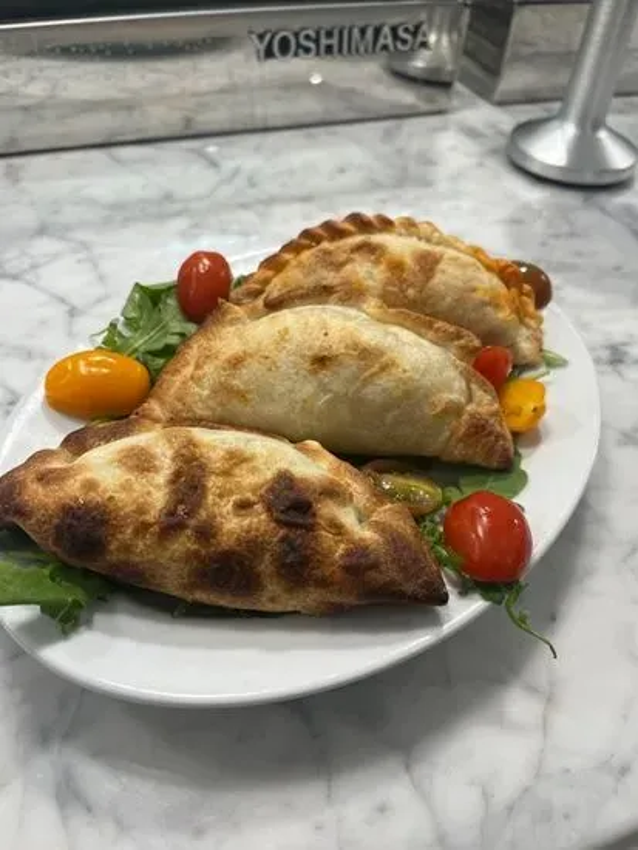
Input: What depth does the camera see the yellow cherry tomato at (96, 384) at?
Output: about 39.8 cm
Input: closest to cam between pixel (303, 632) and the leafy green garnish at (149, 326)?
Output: pixel (303, 632)
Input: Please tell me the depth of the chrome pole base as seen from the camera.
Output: about 64.2 cm
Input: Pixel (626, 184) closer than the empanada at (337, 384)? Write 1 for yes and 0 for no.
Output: 0
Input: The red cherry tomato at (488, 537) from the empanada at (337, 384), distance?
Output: about 7.4 cm
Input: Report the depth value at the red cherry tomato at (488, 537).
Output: about 34.9 cm
